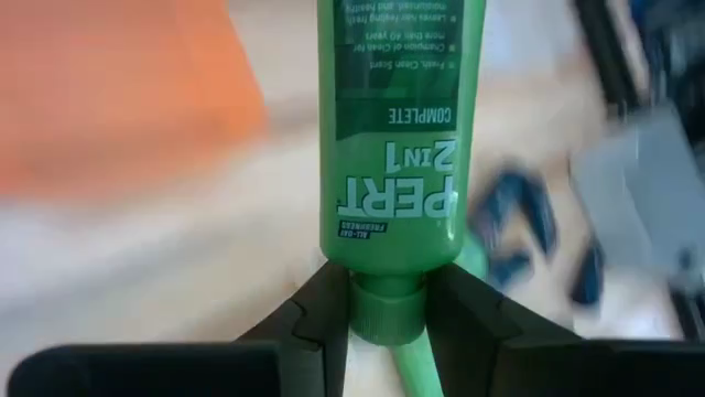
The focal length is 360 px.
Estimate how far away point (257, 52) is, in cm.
27.4
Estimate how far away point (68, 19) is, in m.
0.216
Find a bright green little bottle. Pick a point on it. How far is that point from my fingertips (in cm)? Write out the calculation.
Where the fingertips would meet: at (388, 264), depth: about 11.0 cm
Bright green little bottle: at (399, 131), depth: about 7.7 cm
Forward = object depth - fingertip depth = 7.7 - 11.0 = -3.3 cm
Right of the fingertips: about -0.1 cm
Down from the fingertips: about -3.4 cm
Straight-line distance = sqrt(forward^2 + right^2 + down^2) = sqrt((-3.3)^2 + (-0.1)^2 + (-3.4)^2) = 4.7 cm
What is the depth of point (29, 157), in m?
0.197
